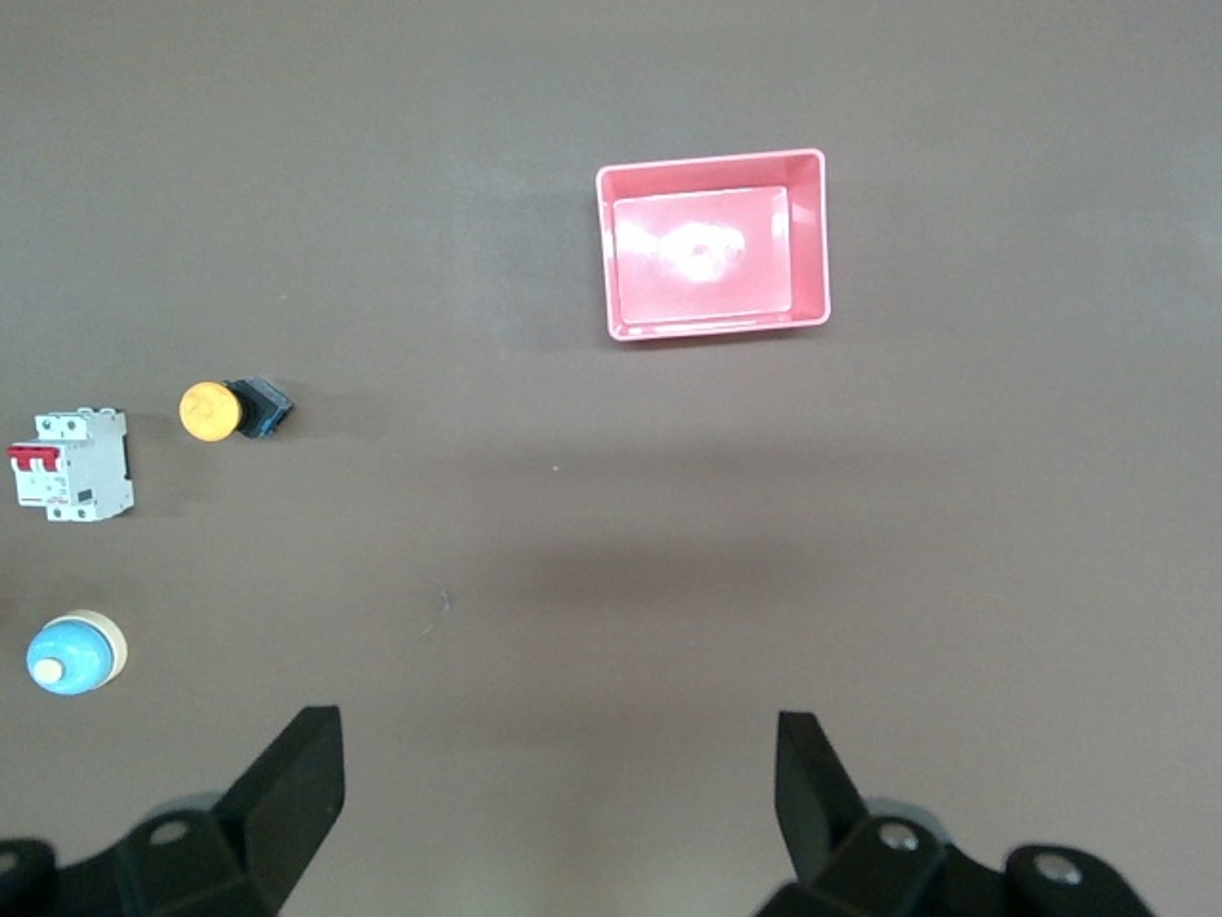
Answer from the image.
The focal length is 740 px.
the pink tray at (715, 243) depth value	21.1 in
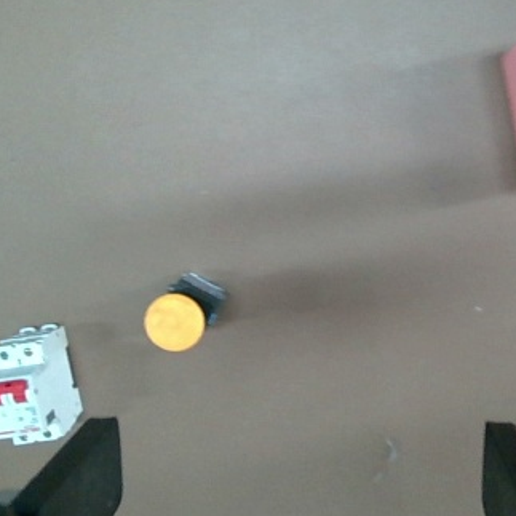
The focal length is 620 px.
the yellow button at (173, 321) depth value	16.2 in
